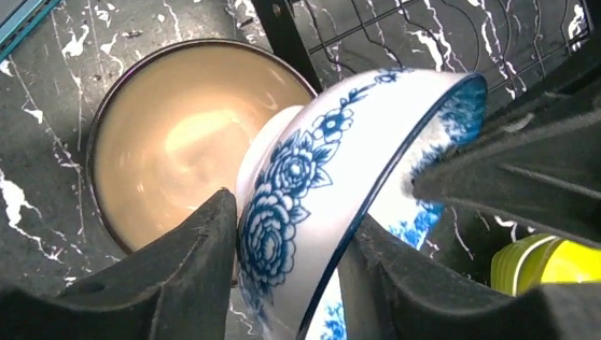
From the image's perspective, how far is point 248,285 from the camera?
0.131m

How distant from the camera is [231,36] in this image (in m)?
0.312

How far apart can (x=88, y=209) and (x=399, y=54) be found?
9.85 inches

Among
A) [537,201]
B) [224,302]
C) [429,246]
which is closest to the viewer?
[224,302]

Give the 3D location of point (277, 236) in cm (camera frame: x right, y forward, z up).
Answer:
(-0.6, 11.9, -1.7)

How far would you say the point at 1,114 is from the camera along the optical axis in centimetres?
26.8

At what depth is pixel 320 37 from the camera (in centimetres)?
33.5

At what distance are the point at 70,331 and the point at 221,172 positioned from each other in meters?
0.241

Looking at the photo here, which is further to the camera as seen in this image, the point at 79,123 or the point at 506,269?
the point at 506,269

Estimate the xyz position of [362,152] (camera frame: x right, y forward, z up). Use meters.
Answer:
(0.015, 0.116, 0.004)

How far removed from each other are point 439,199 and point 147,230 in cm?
14.0

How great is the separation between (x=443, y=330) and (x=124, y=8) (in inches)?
11.59

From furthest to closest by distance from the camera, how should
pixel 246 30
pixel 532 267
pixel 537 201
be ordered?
pixel 532 267
pixel 246 30
pixel 537 201

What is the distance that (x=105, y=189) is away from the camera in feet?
0.712

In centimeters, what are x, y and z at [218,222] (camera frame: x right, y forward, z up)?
(-2.0, 11.4, -1.3)

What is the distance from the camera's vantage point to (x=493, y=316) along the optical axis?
0.042 metres

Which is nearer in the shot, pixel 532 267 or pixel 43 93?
pixel 43 93

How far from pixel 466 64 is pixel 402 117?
29.9 cm

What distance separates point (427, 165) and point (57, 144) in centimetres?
21.9

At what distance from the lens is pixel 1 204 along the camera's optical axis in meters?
0.274

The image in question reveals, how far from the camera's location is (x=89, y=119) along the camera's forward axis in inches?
11.24

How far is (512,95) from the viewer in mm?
408

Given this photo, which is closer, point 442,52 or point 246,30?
point 246,30
